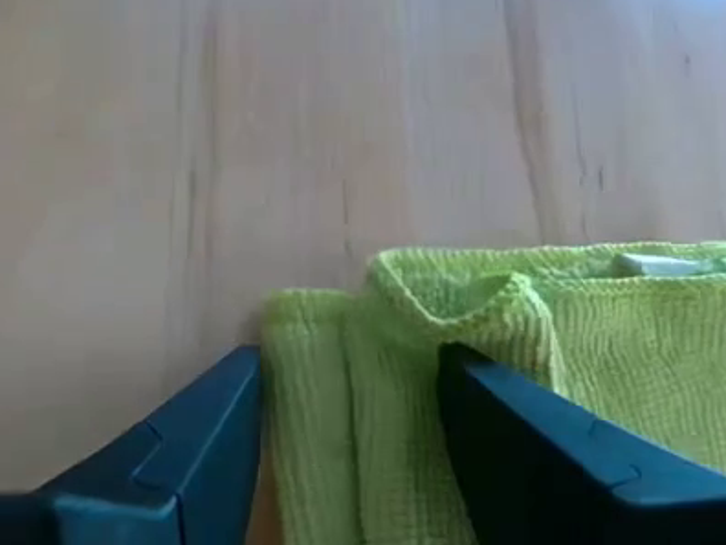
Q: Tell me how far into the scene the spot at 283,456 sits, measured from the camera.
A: about 10.4 centimetres
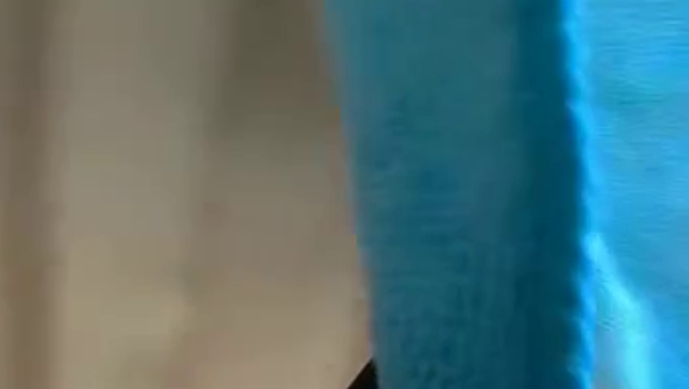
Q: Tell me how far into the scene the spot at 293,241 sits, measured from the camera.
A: about 19.0 centimetres
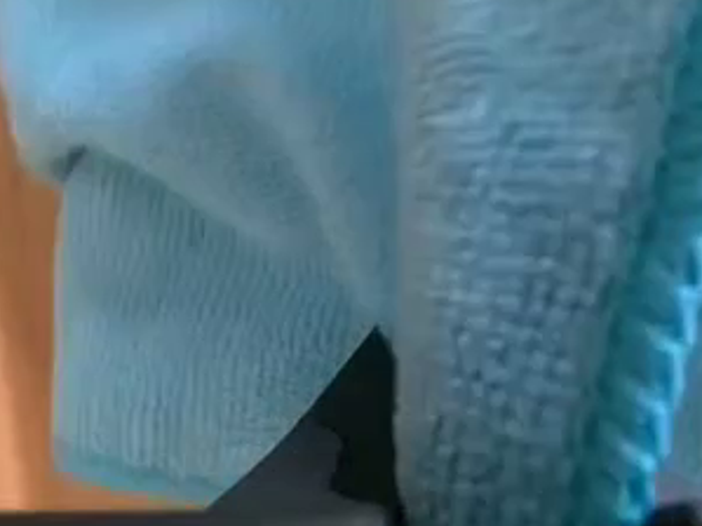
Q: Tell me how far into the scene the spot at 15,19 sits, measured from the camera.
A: about 12.9 centimetres
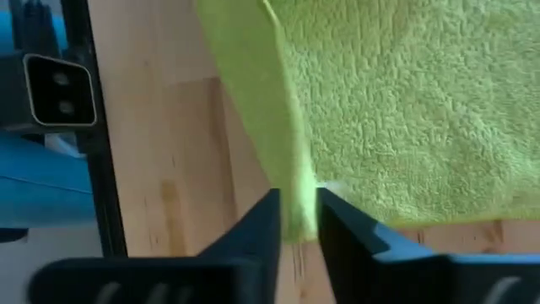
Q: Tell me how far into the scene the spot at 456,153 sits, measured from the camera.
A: about 17.6 centimetres
